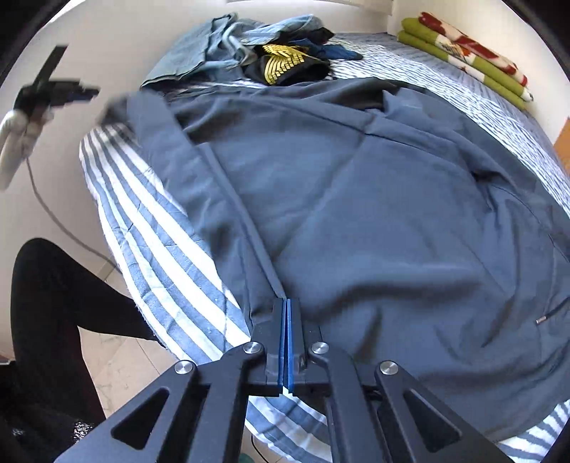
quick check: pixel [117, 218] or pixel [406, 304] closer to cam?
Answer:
pixel [406, 304]
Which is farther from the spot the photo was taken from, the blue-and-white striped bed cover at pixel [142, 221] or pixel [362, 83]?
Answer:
pixel [362, 83]
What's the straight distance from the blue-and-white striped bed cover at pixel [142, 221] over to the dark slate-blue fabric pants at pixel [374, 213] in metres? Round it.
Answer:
0.20
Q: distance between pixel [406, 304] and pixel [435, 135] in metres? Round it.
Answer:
0.19
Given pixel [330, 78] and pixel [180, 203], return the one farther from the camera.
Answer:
pixel [330, 78]
